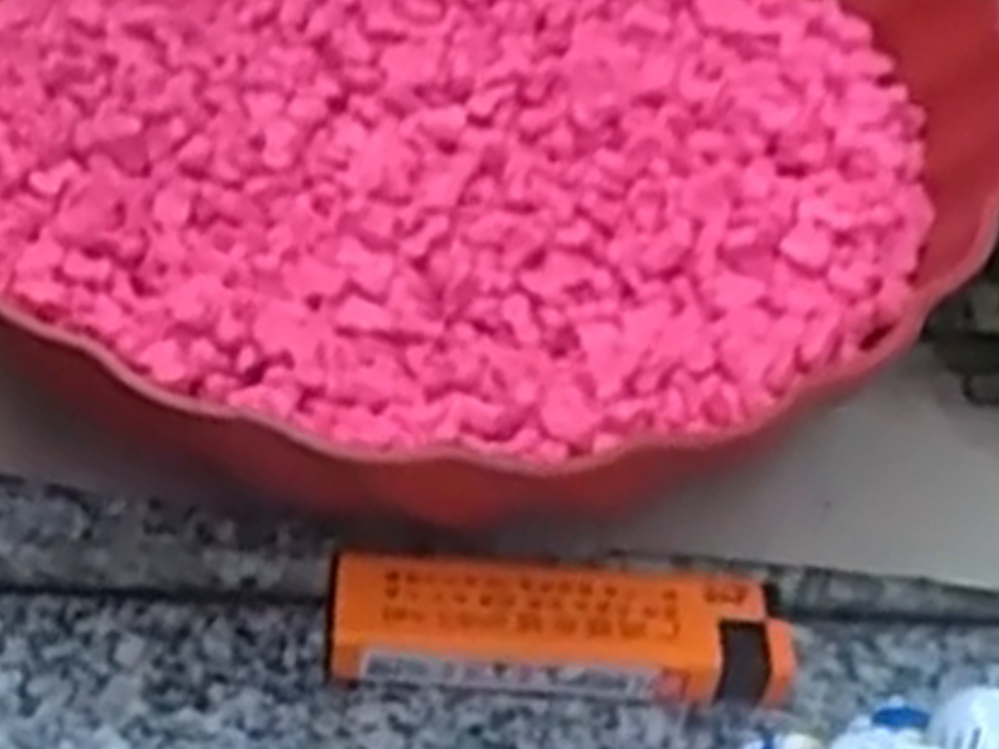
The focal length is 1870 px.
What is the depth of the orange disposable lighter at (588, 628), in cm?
33.2
